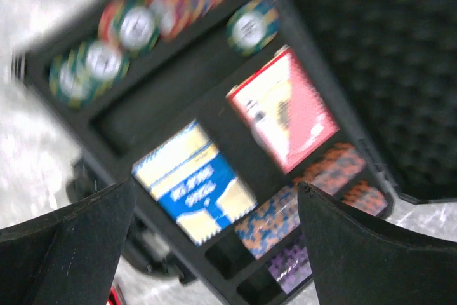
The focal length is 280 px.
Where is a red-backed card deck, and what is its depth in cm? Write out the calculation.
Position in the image: (276, 101)
Edges: (257, 71), (312, 151)
Span in pixels = √((312 − 257)² + (151 − 71)²) = 97 px
Actual span ≈ 9.0 cm
Depth = focal length × actual span ÷ span in pixels = 280 × 9.0 ÷ 97 = 26.0 cm
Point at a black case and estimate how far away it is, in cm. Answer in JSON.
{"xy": [117, 135], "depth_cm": 25.0}
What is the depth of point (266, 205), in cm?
26.2
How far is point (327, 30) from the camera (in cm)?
24.7
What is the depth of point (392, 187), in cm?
29.2
